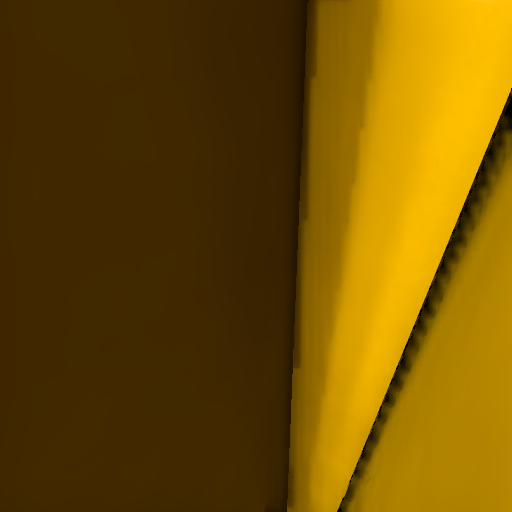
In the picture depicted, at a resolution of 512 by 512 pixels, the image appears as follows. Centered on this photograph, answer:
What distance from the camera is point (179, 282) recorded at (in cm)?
14.6

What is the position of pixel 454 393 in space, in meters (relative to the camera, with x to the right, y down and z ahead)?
(0.067, 0.047, 0.114)

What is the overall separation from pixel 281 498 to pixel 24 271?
29.33 inches

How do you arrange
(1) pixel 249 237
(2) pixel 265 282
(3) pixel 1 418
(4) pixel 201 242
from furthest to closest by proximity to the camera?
(2) pixel 265 282, (1) pixel 249 237, (4) pixel 201 242, (3) pixel 1 418

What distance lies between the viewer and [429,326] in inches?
9.99

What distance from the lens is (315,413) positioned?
1.424 ft

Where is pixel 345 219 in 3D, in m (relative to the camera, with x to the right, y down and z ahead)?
(0.063, -0.026, 0.236)

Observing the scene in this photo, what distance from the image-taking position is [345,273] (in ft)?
0.872

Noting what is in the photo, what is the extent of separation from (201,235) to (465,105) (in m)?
0.141

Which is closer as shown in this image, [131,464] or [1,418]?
[1,418]

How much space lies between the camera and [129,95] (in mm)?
97

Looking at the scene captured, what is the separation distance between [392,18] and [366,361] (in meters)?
0.268

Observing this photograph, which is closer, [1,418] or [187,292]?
[1,418]

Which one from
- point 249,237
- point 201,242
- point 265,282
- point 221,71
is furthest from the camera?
point 265,282

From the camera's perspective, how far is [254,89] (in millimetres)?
152

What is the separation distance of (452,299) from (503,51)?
0.120 meters

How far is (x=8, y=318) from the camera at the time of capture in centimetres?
8.6

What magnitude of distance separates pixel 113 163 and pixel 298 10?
130 millimetres

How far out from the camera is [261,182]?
0.608 feet

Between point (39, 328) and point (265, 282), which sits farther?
point (265, 282)

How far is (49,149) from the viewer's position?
8.2 centimetres

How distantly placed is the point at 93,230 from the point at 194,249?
53mm

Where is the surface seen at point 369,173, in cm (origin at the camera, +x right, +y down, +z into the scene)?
(7.0, -5.1, 20.7)
